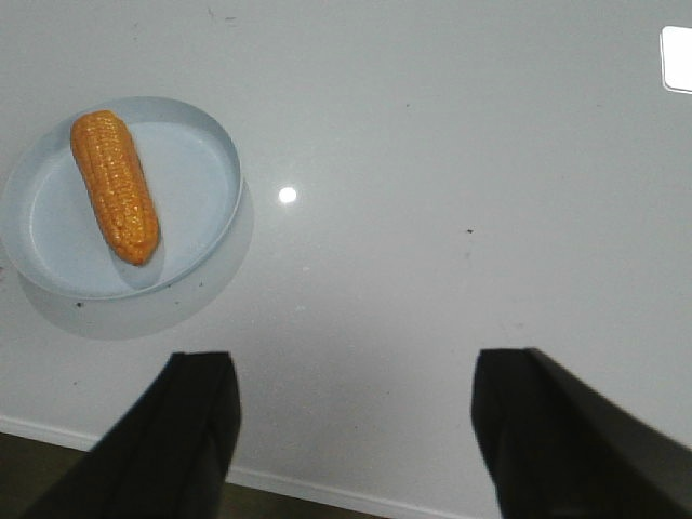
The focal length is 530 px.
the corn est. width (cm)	4.0
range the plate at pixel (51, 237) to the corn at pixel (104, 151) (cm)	8.2
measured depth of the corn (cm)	40.1
